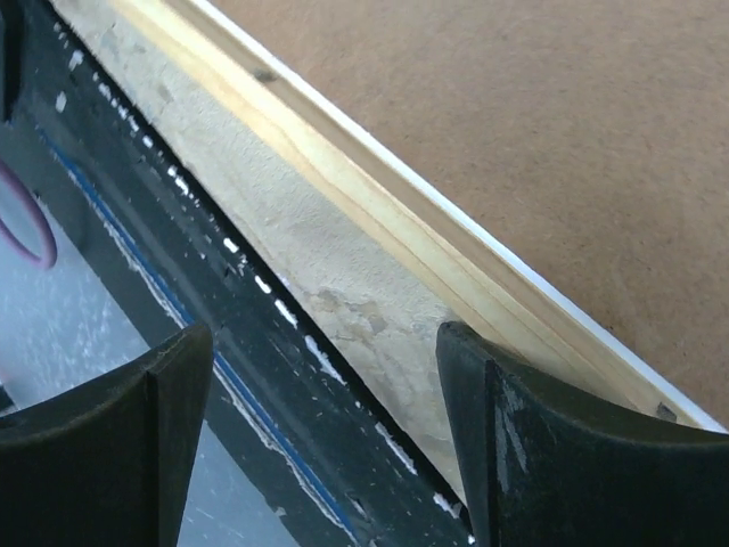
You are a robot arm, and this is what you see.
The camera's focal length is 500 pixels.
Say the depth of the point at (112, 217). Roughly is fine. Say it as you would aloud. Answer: Two hundred forty-one millimetres
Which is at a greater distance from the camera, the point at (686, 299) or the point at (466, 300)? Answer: The point at (466, 300)
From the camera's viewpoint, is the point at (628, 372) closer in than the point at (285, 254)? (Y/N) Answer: Y
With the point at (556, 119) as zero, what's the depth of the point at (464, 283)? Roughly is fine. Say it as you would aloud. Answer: Twenty-eight millimetres
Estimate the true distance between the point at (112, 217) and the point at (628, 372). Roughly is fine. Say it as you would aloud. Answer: Two hundred thirty-one millimetres
